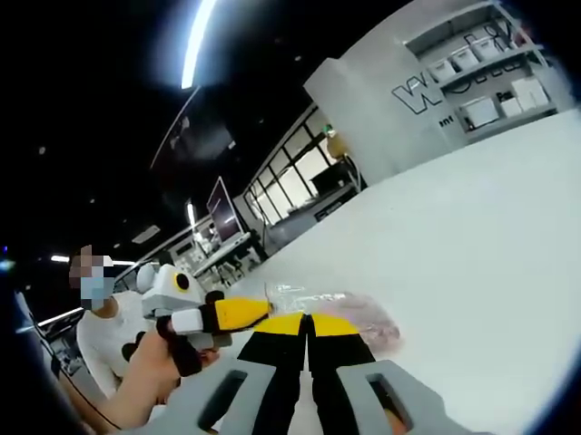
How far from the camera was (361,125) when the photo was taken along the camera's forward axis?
2340 mm

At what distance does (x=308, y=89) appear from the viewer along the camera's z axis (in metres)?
2.479

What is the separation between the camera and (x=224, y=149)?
61.1 cm

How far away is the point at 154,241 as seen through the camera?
172.23 inches

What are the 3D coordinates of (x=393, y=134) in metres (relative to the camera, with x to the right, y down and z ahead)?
(1.252, -1.244, 2.185)

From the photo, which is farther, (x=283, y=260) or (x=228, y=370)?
(x=283, y=260)

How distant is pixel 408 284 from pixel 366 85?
2.834m

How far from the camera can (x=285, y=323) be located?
0.094 m

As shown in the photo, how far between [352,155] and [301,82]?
1585 millimetres

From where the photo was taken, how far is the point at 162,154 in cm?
74.0

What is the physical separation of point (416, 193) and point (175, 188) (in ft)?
3.268

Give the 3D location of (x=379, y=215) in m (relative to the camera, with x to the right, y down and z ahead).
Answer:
(0.216, -0.029, 0.498)

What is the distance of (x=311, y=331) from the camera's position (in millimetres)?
91

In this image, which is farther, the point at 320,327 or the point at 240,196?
the point at 240,196

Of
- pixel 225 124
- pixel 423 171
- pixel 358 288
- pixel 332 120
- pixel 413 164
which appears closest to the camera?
pixel 358 288

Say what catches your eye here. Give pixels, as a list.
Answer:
- clear resealable bag [340,310]
- white counter [490,227]

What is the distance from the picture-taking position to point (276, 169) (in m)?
4.917

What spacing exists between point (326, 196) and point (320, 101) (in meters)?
1.506
